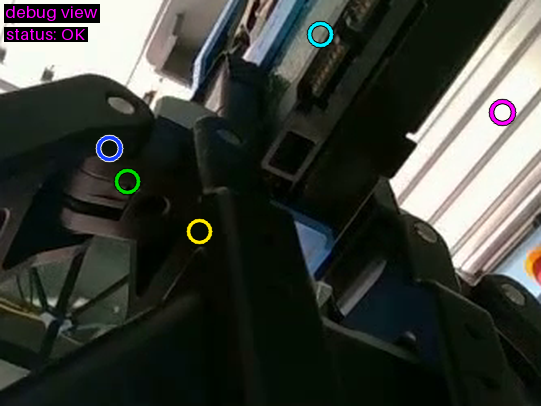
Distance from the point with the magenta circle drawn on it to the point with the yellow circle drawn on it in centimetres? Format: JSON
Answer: {"result_cm": 49.0}
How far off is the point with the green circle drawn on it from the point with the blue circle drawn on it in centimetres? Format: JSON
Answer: {"result_cm": 0.7}
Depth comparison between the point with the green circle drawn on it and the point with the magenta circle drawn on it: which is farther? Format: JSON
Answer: {"result": "point with the magenta circle drawn on it"}
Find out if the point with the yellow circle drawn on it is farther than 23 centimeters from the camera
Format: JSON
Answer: {"result": false}
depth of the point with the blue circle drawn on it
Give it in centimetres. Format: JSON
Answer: {"result_cm": 10.2}
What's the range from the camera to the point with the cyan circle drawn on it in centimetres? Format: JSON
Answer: {"result_cm": 12.6}
